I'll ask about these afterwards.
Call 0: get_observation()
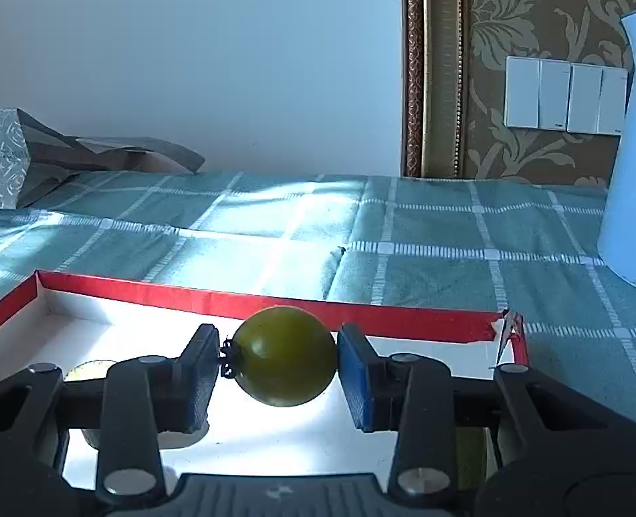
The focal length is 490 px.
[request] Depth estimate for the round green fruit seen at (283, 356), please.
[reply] From the lens, the round green fruit seen at (283, 356) is about 12.9 cm away.
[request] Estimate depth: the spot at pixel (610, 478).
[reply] From the viewpoint of this photo, the spot at pixel (610, 478) is 5.5 cm away.
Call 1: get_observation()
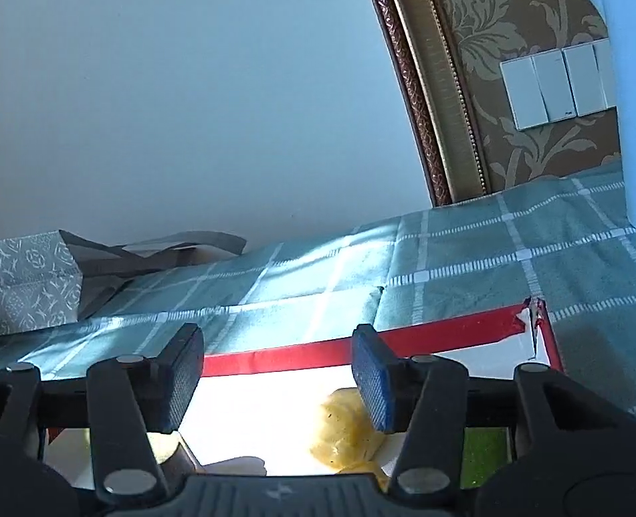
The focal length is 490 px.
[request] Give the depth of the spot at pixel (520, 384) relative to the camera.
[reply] The spot at pixel (520, 384) appears at a camera distance of 8.5 cm.
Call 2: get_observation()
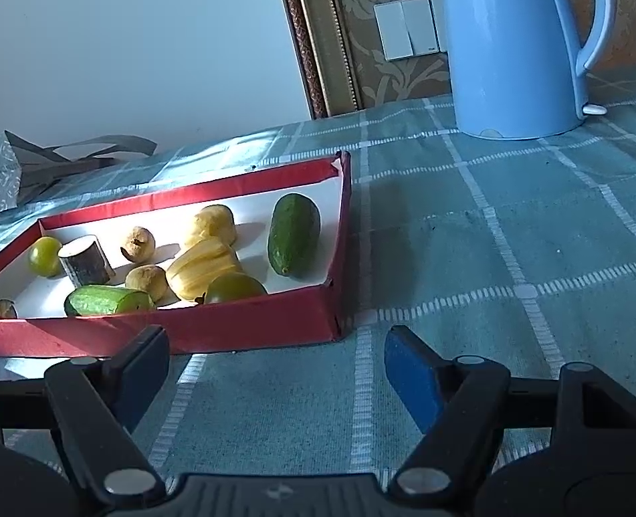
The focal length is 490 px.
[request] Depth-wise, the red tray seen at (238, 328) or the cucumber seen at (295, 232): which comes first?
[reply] Between the cucumber seen at (295, 232) and the red tray seen at (238, 328), the nearer to the camera turns out to be the red tray.
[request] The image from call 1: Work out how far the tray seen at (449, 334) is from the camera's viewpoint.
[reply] From where the picture was taken, the tray seen at (449, 334) is about 27.8 cm away.
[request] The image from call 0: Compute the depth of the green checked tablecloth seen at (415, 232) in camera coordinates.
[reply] The green checked tablecloth seen at (415, 232) lies at roughly 44.2 cm from the camera.
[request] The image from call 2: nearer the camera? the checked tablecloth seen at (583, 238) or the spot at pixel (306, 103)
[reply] The checked tablecloth seen at (583, 238) and the spot at pixel (306, 103) differ in depth, and the closer of them is the checked tablecloth seen at (583, 238).
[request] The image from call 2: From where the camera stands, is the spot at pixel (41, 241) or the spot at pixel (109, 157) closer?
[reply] Of the spot at pixel (41, 241) and the spot at pixel (109, 157), the one in front from the camera's view is the spot at pixel (41, 241).
